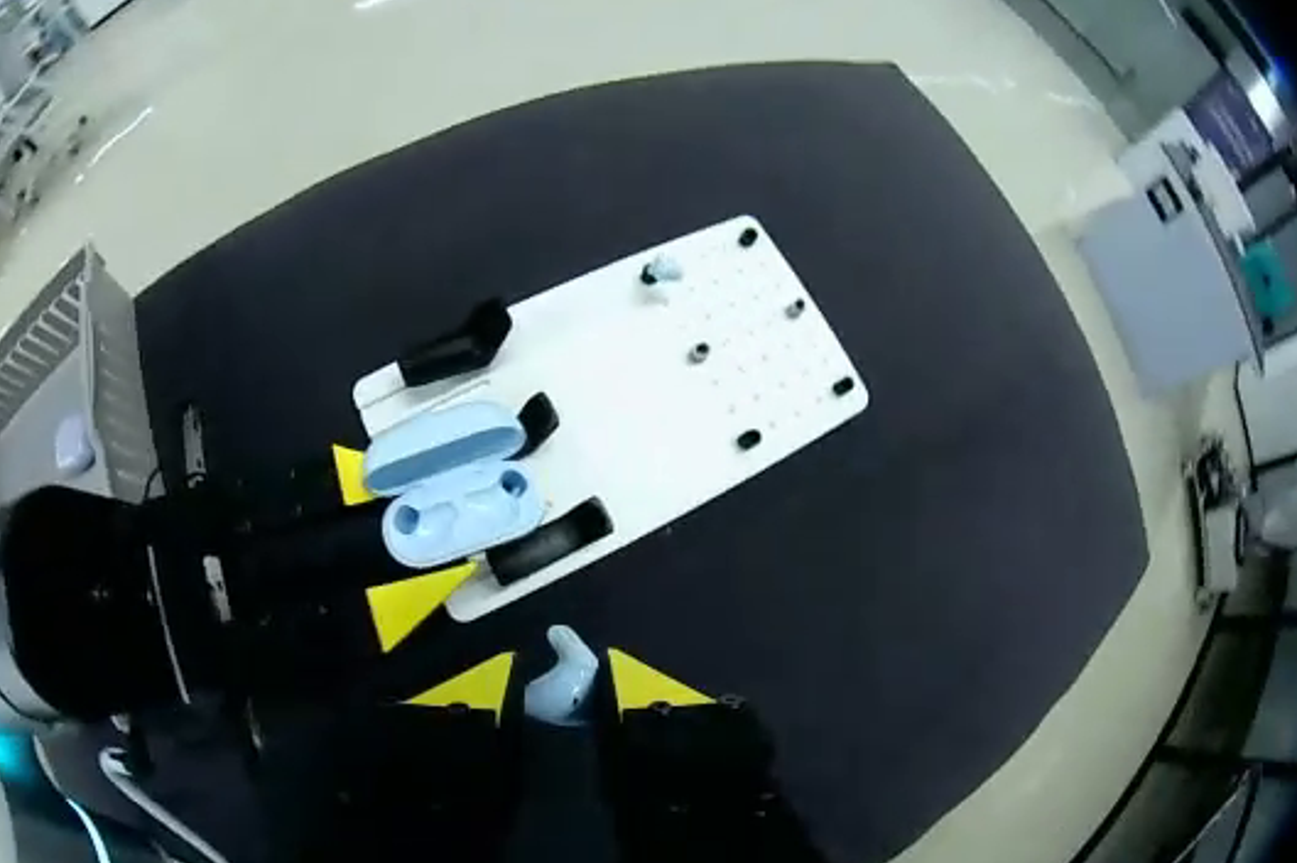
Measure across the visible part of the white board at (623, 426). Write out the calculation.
True size ~ 15.9 cm
Opposite edges: (557, 287), (670, 524)
Size in pixels = sqrt((670 - 557)**2 + (524 - 287)**2) = 263 px
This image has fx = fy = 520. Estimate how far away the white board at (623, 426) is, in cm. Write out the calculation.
Distance from the camera = focal length * true size / size in pixels = 520 * 15.9 / 263 = 31.4 cm
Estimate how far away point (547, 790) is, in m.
0.26
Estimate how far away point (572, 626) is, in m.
0.28
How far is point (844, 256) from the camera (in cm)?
32.6
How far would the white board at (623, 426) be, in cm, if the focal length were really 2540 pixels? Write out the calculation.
Distance from the camera = focal length * true size / size in pixels = 2540 * 15.9 / 263 = 153.6 cm
